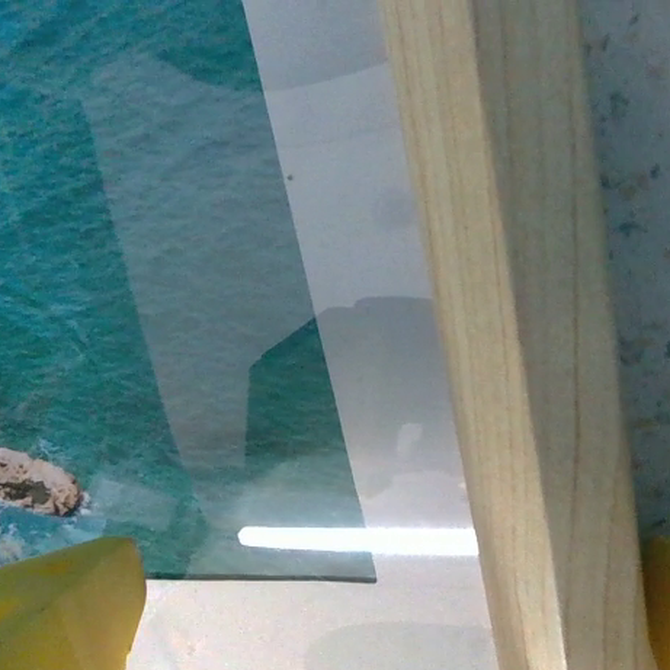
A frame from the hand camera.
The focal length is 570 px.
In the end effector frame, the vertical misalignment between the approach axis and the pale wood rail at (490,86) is 7.1 cm up.
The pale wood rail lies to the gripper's right.
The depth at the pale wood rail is 6.5 cm.
